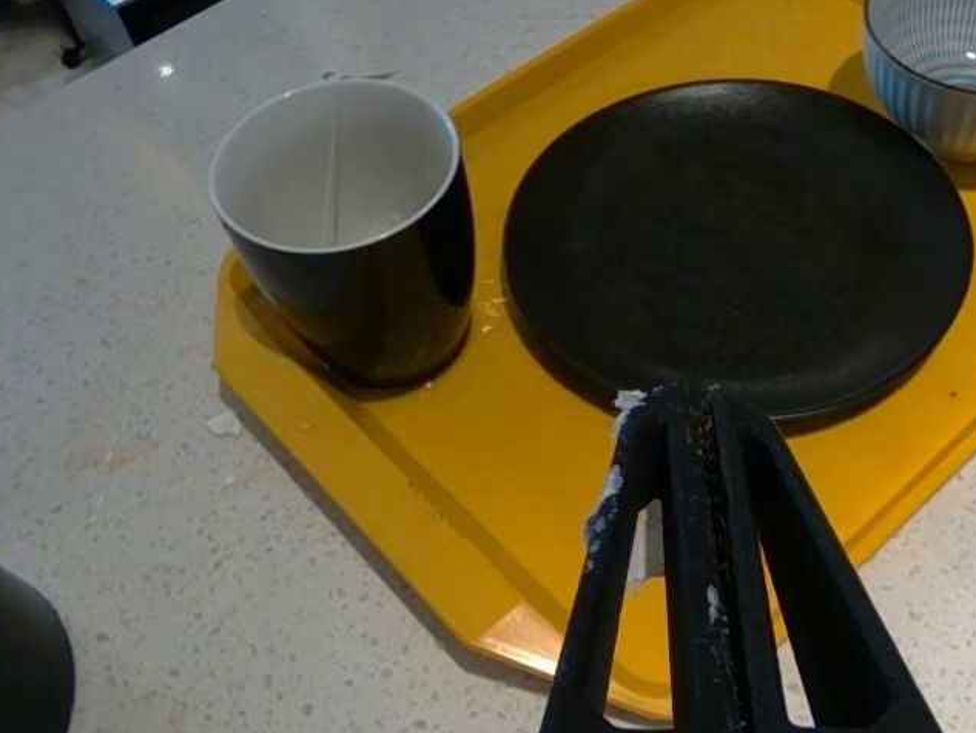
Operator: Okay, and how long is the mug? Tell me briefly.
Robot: About 117 mm, I think.
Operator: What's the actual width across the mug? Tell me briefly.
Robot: It measures about 82 mm.
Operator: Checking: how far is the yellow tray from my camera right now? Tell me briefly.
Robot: Maybe 402 mm.
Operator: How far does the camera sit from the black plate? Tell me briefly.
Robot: Looks like 459 mm.
